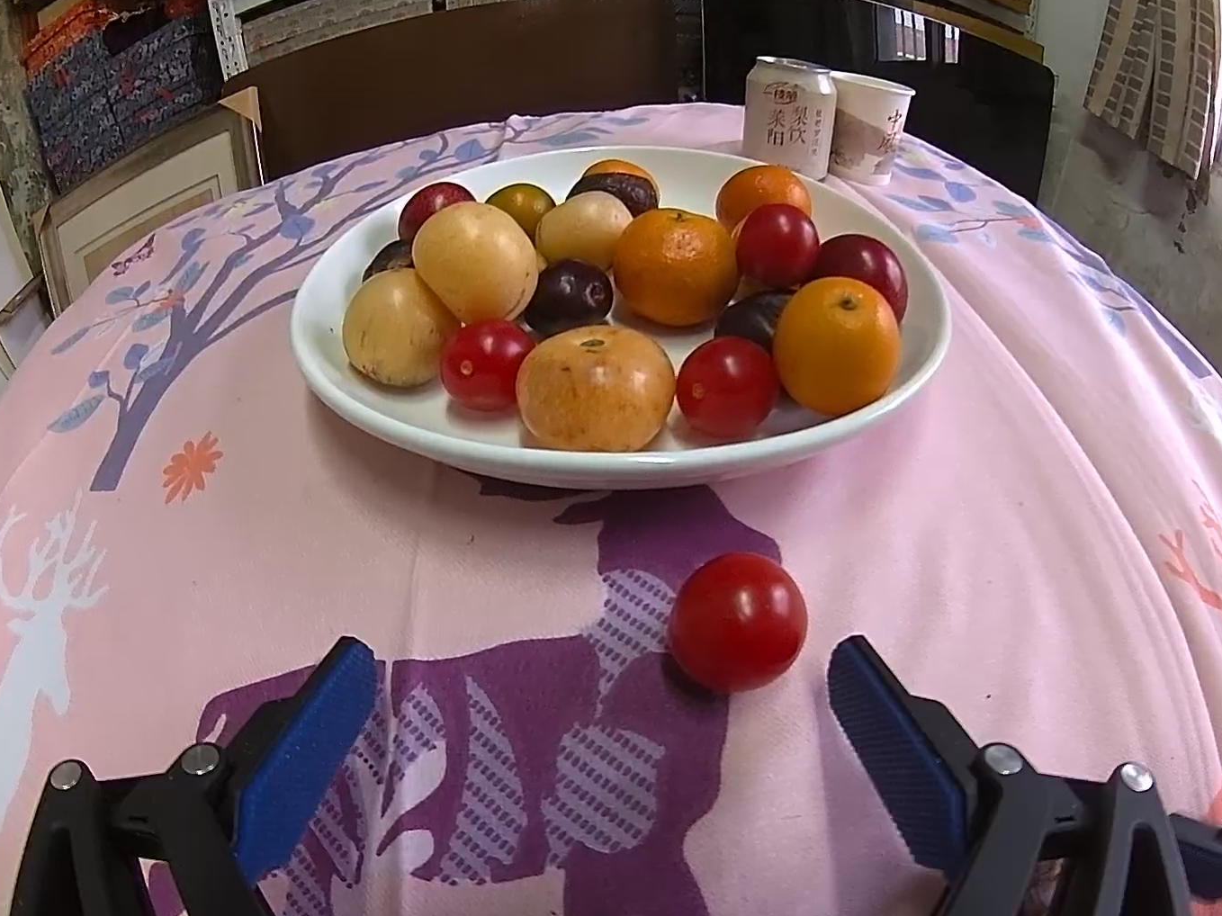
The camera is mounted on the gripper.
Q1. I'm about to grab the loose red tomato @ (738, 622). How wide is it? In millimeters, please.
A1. About 31 millimeters.

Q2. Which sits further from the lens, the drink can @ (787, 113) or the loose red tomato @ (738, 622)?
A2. The drink can.

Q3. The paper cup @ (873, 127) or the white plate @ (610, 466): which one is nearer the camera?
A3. The white plate.

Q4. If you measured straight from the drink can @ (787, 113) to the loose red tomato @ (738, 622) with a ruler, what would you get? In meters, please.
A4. About 0.350 meters.

